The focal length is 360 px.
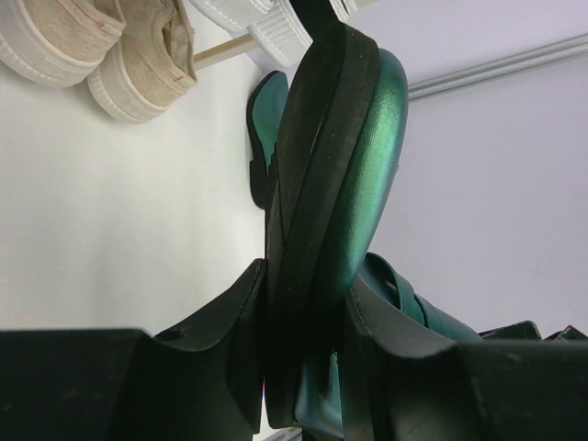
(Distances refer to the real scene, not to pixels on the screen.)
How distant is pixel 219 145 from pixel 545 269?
2.114 ft

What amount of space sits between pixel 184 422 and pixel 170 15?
1.308 ft

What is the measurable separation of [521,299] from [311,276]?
740 millimetres

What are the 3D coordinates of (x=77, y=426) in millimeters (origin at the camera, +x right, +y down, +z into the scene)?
(-18, 17, 29)

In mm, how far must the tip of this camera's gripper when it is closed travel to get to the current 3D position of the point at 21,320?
269

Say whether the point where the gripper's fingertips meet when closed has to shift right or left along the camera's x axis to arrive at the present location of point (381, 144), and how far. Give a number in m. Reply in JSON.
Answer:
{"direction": "right", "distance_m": 0.019}

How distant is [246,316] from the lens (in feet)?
0.281

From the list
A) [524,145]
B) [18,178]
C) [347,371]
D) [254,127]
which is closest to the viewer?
[347,371]

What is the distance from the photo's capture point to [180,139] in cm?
49.6

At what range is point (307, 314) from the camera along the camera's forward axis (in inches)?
3.86

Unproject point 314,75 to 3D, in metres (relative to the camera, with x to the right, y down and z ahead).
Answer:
(0.004, -0.039, 0.095)

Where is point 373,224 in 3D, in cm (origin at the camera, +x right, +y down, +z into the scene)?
(2.0, 0.1, 9.4)

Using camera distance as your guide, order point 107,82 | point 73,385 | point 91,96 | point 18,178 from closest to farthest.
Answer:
point 73,385 < point 18,178 < point 107,82 < point 91,96

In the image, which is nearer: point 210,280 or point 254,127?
point 210,280

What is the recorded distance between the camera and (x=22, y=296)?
28.8cm

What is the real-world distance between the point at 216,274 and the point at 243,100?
0.346 m

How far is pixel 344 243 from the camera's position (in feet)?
0.302

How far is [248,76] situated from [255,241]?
0.332 m

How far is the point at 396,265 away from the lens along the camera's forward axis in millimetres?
797

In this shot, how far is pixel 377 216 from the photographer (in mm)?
93

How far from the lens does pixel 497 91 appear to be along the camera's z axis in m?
0.780

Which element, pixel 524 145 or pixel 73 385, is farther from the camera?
pixel 524 145

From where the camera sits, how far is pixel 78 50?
0.276m

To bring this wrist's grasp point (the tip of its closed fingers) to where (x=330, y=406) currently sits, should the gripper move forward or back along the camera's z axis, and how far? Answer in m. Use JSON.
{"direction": "back", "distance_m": 0.037}

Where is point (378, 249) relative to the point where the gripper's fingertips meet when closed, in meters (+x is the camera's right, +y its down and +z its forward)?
(0.180, 0.046, 0.672)

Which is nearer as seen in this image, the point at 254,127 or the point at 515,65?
the point at 254,127

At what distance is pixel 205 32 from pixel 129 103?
31.6 centimetres
